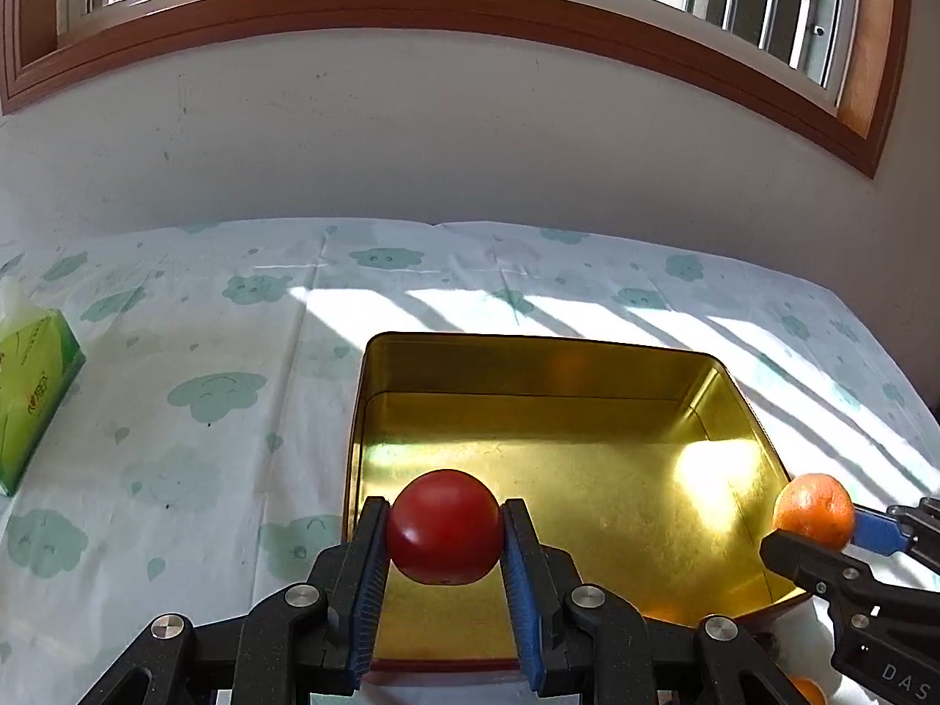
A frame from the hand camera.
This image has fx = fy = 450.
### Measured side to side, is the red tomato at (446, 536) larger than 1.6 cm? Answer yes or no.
yes

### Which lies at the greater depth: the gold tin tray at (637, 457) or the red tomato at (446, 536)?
The gold tin tray, it's more distant.

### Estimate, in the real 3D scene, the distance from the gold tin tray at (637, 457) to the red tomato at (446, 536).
20.4 cm

